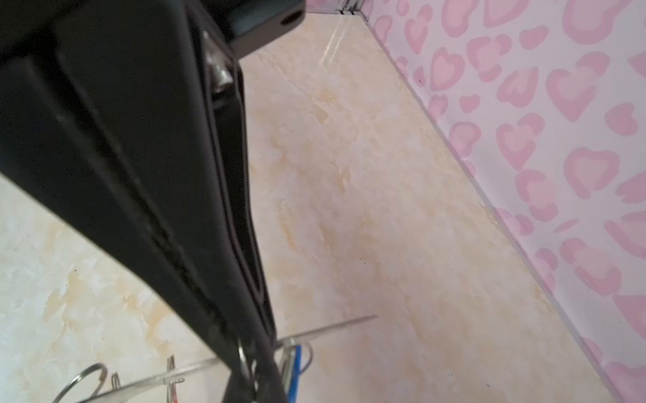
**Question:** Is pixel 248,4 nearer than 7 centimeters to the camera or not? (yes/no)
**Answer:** No.

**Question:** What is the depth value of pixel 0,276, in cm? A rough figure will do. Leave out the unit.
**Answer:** 29

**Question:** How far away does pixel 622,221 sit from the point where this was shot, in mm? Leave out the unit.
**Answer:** 526

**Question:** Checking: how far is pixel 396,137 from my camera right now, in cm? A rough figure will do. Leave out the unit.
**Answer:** 63

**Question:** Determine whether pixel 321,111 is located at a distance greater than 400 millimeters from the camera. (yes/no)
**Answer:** Yes.

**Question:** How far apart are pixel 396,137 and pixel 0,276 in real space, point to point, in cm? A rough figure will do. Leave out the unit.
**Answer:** 57

